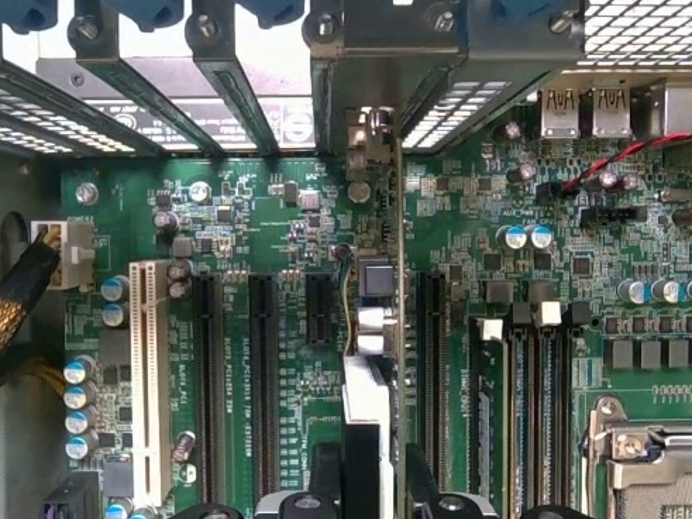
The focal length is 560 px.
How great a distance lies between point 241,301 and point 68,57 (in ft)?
0.383

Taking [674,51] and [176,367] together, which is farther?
[176,367]

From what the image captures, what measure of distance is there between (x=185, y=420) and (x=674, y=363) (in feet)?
0.598

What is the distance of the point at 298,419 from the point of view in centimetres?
20.7

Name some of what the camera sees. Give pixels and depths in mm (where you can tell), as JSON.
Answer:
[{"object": "motherboard", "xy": [271, 212], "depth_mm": 205}, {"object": "gpu", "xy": [374, 333]}, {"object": "CPU socket", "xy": [678, 471], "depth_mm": 209}]

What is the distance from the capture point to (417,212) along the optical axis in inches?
8.15

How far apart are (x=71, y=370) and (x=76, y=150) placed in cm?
7.8

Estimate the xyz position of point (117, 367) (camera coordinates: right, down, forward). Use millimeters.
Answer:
(-85, 40, 202)

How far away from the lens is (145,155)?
0.201m

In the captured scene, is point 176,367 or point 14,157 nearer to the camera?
point 14,157

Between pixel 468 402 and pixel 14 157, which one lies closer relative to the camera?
pixel 14 157

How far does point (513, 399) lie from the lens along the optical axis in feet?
0.686

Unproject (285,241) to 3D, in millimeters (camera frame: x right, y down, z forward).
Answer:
(-23, -7, 205)

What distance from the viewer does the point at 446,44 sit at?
0.311 ft

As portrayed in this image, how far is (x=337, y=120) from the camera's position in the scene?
0.483ft

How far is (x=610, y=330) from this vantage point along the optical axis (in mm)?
211

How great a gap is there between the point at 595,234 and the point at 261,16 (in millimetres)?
165

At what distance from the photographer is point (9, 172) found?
18.0cm
